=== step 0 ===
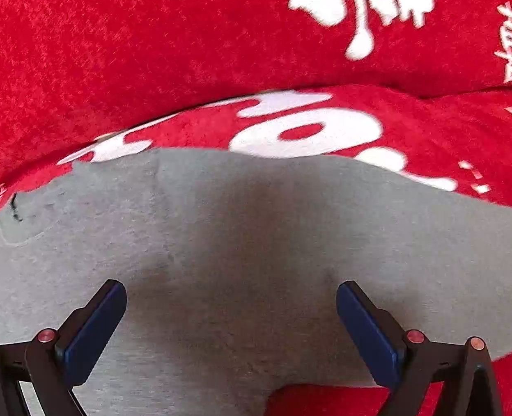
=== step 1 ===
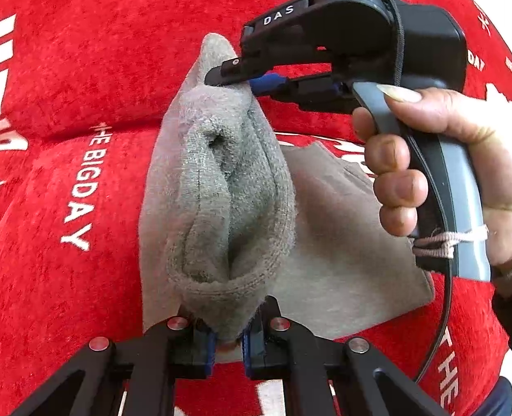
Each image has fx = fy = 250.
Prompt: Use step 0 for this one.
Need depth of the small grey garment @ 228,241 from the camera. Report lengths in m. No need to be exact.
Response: Estimated at 0.15 m.

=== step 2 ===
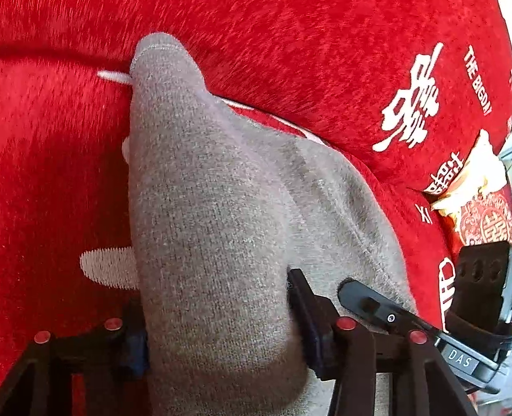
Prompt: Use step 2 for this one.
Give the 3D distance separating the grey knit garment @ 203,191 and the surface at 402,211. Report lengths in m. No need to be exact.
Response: About 0.51 m, straight-line.

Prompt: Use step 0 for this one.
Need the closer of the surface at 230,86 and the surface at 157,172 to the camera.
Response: The surface at 157,172 sits closer.

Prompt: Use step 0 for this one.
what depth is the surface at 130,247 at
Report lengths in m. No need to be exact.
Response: That's 0.15 m.

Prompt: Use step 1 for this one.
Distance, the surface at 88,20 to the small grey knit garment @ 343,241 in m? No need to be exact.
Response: Around 0.45 m, point to point.

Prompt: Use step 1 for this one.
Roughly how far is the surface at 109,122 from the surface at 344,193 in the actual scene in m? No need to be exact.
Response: That's roughly 0.36 m.

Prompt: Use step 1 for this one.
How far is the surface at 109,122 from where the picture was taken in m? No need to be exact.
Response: 0.33 m, roughly.

